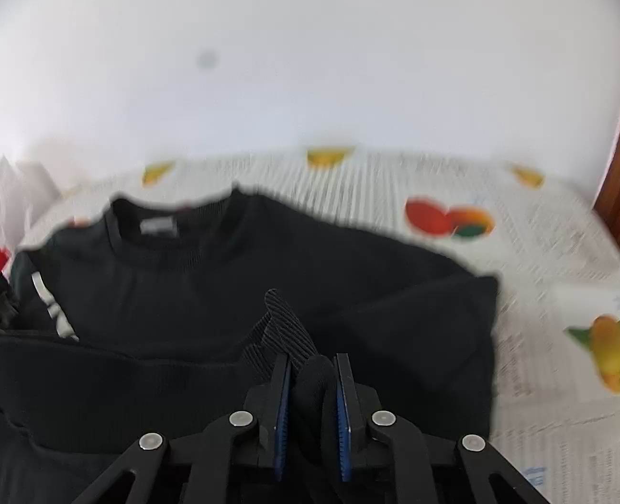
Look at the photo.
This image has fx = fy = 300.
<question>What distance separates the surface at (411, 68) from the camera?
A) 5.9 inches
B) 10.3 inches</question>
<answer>B</answer>
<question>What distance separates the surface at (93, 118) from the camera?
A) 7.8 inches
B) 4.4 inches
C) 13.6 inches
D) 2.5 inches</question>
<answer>C</answer>
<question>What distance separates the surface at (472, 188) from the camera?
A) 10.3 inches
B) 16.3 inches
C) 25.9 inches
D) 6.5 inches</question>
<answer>A</answer>
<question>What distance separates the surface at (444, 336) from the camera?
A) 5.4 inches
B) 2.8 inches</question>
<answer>A</answer>
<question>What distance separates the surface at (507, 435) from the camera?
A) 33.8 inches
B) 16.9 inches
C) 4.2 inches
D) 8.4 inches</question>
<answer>C</answer>
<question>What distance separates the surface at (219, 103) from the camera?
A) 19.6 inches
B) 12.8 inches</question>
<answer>B</answer>
